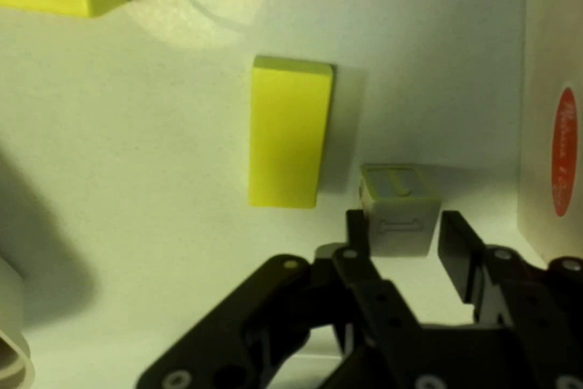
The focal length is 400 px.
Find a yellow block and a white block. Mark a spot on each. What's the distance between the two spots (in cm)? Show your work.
Yellow block: at (291, 130), depth ~ 15.2 cm
White block: at (401, 200), depth ~ 15.4 cm
Offset in the image plane ~ 5.0 cm
Depth offset = 15.4 - 15.2 = 0.2 cm
Straight-line distance = sqrt(offset in the image plane**2 + depth offset**2) = sqrt(5.0**2 + 0.2**2) = 5.0 cm
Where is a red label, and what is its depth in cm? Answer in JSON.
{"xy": [565, 148], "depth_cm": 14.2}
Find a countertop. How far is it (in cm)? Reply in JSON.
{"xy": [112, 195], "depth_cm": 17.6}
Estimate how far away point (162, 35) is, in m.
0.141
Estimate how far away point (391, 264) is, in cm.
21.6
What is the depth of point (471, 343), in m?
0.091
